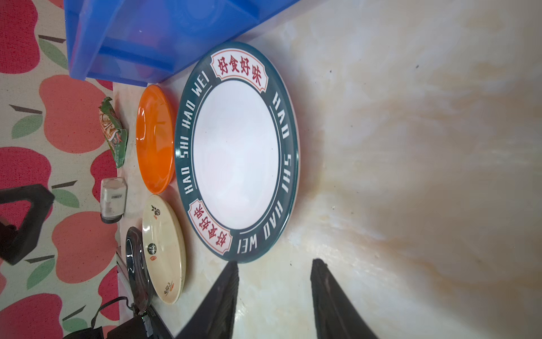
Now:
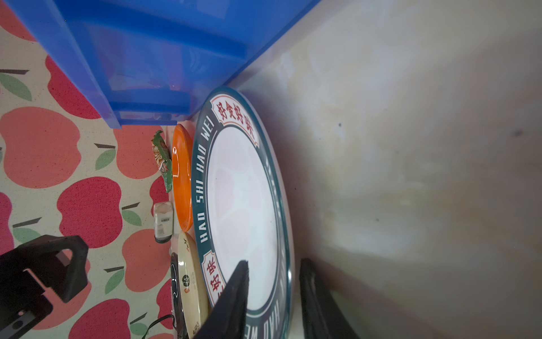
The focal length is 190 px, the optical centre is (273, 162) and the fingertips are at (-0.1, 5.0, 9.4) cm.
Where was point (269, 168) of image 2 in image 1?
[280, 108]
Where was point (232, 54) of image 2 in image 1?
[248, 12]
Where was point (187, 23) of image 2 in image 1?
out of view
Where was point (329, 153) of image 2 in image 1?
[322, 92]
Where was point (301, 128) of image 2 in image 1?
[300, 76]
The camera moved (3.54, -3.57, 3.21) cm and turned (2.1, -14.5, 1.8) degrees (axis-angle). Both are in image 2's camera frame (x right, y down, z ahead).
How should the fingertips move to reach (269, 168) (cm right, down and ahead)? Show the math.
Match in image 1: (280, 108)
Lens distortion: small, but non-square pixels can throw off triangulation
Depth ≈ 8.2 cm
Right of the camera = (x − centre x) × depth / focal length = (269 − 273) × 8.2 / 190 = -0.2 cm
Down from the camera = (y − centre y) × depth / focal length = (168 − 162) × 8.2 / 190 = 0.3 cm
Offset = (right, down, depth) − fingertips = (-0.2, 0.3, 8.2) − (-0.1, 5.0, 9.4) = (-0.1, -4.7, -1.2) cm
Between the fingers? no
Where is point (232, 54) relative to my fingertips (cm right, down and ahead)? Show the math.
Match in image 1: (248, 12)
Lens distortion: small
Without the rotation = (248, 12) rotated by (-2.1, 14.5, -1.8) degrees = (292, 24)
Disparity in x = 292 − 232 = 60 px
Pixels from centre = 292 − 273 = 19 px
Depth = (focal length × move right − pixels from centre × move ahead) / disparity = (190 × 3.54 − 19 × 3.21) / 60 = (672.6 − 60.99) / 60 = 611.61 / 60 = 10.2 cm
Right of the camera ≈ -2.2 cm
Down from the camera ≈ -5.4 cm
Offset = (right, down, depth) − fingertips = (-2.2, -5.4, 10.2) − (-0.1, 5.0, 9.4) = (-2.1, -10.4, 0.8) cm
Between the fingers? no
